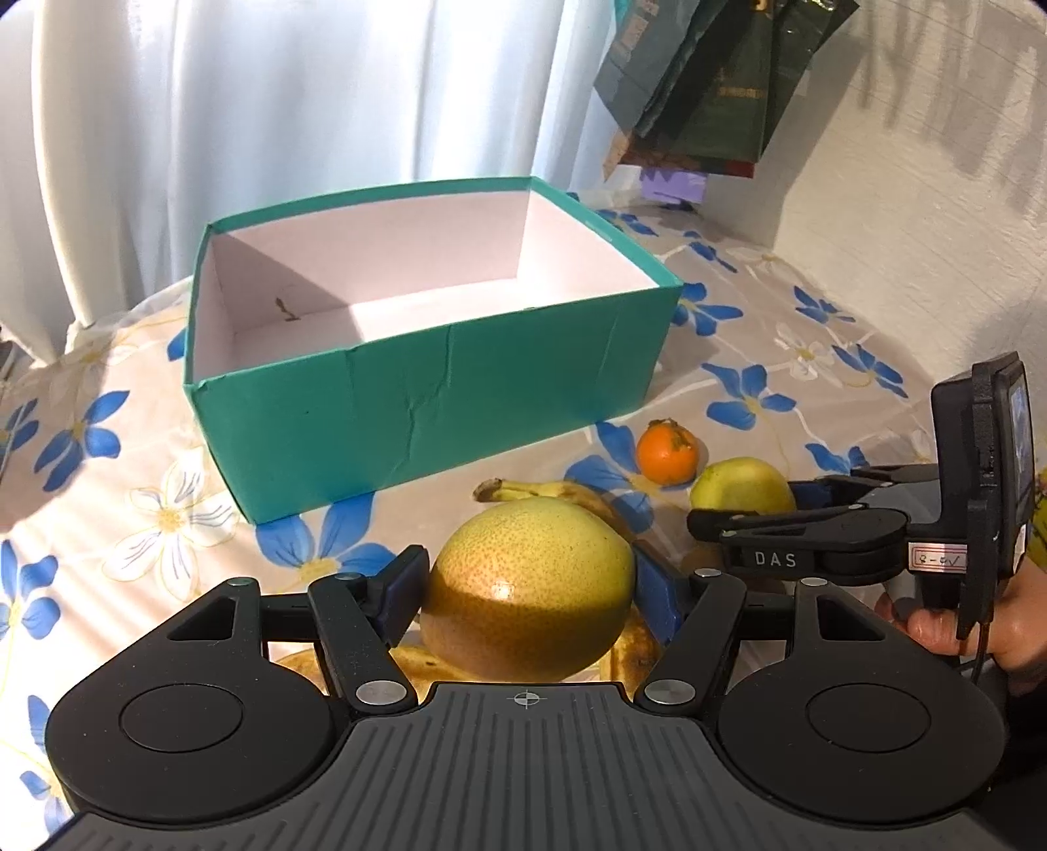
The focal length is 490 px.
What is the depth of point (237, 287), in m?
0.339
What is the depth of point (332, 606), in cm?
8.4
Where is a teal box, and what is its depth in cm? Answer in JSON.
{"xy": [426, 400], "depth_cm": 24.9}
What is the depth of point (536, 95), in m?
0.551
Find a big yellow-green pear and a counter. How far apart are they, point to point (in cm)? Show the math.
Big yellow-green pear: pixel (527, 586), depth ~ 10.7 cm
Counter: pixel (753, 328), depth ~ 47.9 cm
Gap in the image plane ~ 28.6 cm
Depth gap = 47.9 - 10.7 = 37.2 cm
Total distance = sqrt(gap in the image plane**2 + depth gap**2) = sqrt(28.6**2 + 37.2**2) = 46.9 cm
